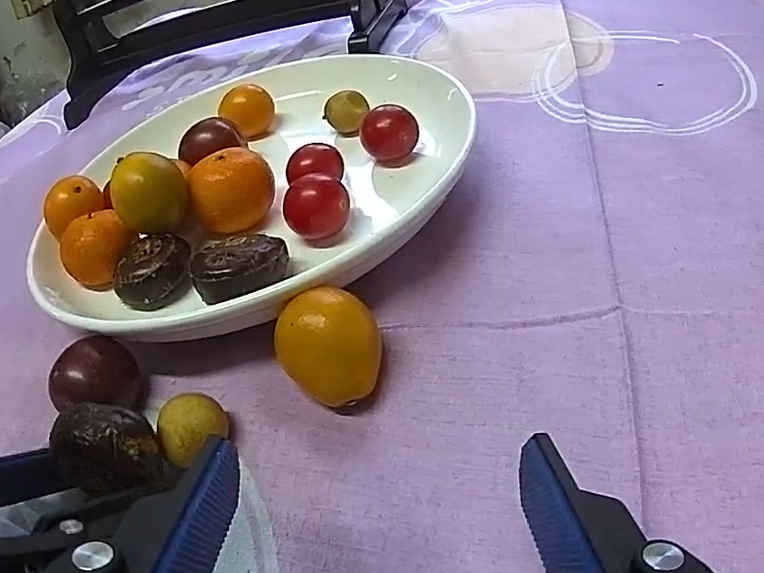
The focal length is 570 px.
deeper object, the glossy red cherry tomato located at 319,157 vs the small yellow fruit located at 329,340 - The glossy red cherry tomato
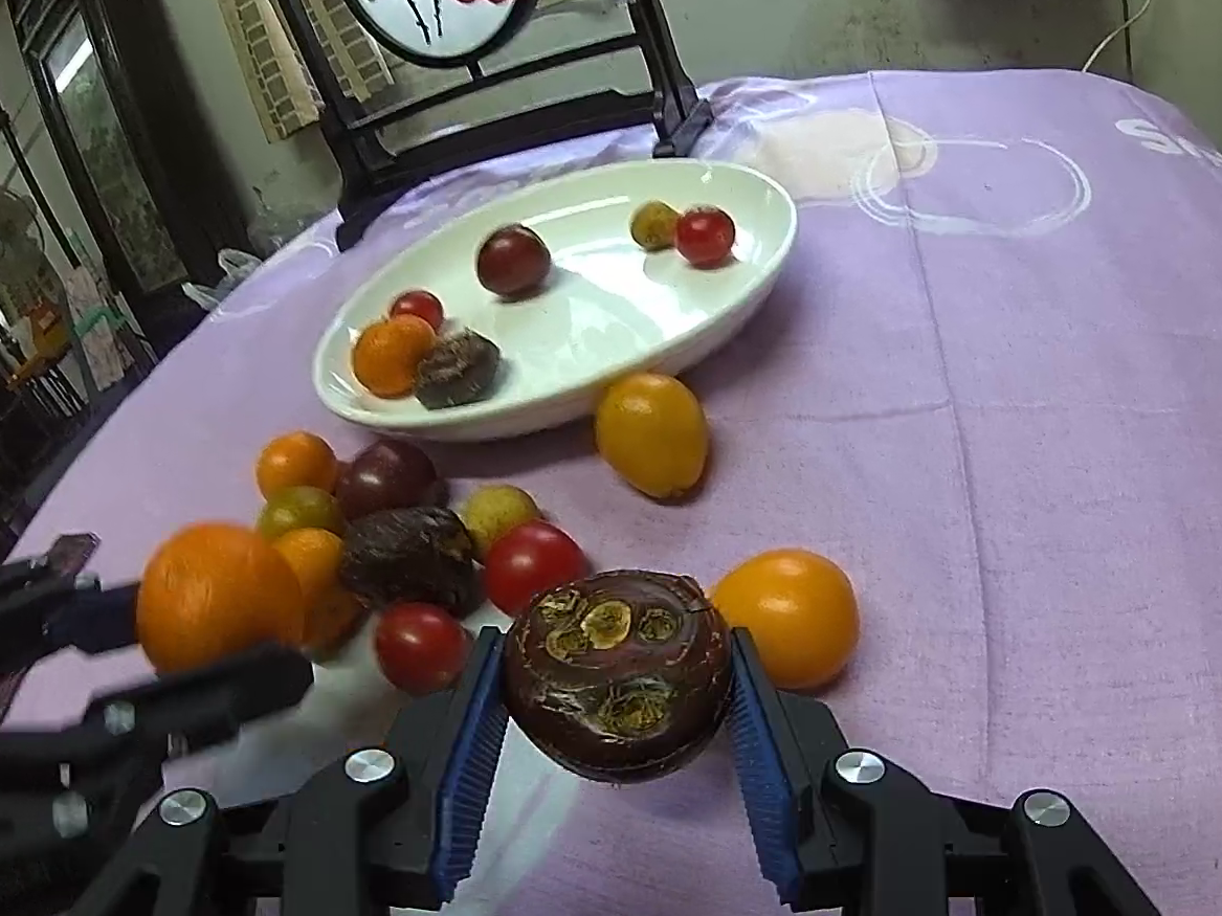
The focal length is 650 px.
deeper object, the dark red round fruit located at 511,262 vs the small yellow fruit located at 651,423 - The dark red round fruit
